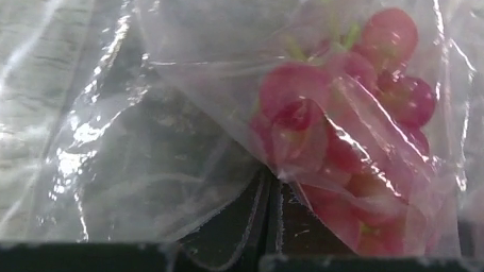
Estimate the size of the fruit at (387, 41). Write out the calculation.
Actual span ≈ 2.3 cm
Edges: (370, 61), (409, 17)
Span in the image = √((409 − 370)² + (61 − 17)²) = 59 px
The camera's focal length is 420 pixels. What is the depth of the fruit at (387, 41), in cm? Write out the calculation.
Distance = focal length × actual span / span in the image = 420 × 2.3 / 59 = 16.4 cm
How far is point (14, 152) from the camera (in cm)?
11.5
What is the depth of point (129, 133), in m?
0.13
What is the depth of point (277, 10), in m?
0.14
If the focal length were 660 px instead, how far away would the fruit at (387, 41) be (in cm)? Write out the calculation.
Distance = focal length × actual span / span in the image = 660 × 2.3 / 59 = 25.7 cm
